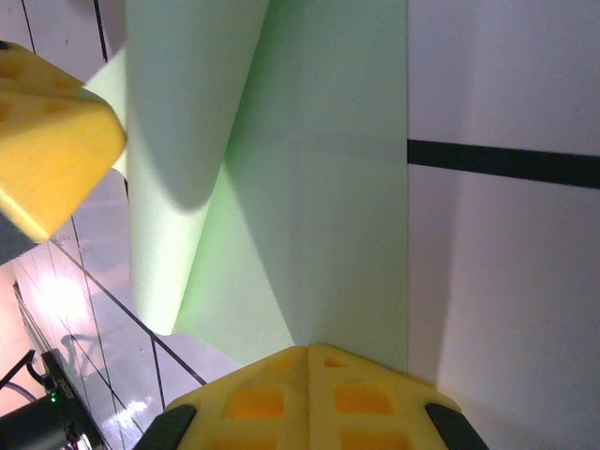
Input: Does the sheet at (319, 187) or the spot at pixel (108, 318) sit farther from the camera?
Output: spot at pixel (108, 318)
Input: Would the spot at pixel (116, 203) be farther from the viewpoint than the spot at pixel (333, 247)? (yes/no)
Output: Yes
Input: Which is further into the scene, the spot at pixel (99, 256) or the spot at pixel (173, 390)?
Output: spot at pixel (99, 256)
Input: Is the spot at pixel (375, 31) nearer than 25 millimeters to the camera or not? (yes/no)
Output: No
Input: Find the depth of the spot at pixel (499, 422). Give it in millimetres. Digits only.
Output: 63
